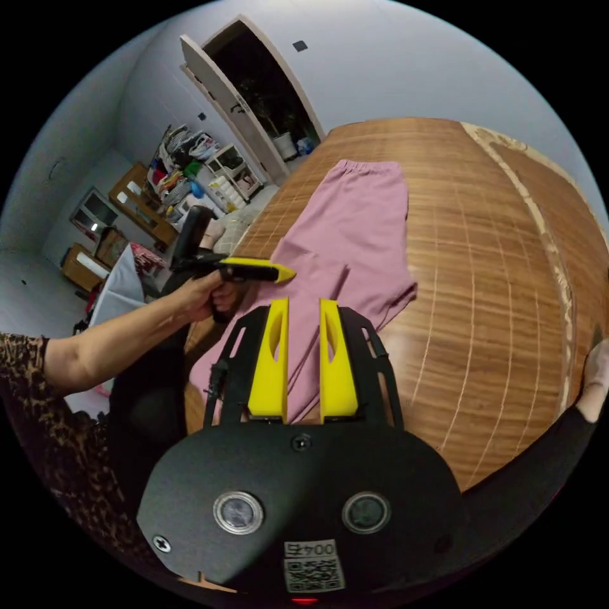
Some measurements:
- Please report the distance between the lens and the point at x=304, y=322. (in cm)
- Depth: 29 centimetres.
- What depth would a depth sensor at the camera report for the point at x=428, y=378? (in cm)
- Estimated at 20 centimetres.
- Depth of the point at x=358, y=283 from the viewer? (in cm)
- Around 28 centimetres.
- Camera distance of the point at x=226, y=303? (in cm)
- 31 centimetres or so.
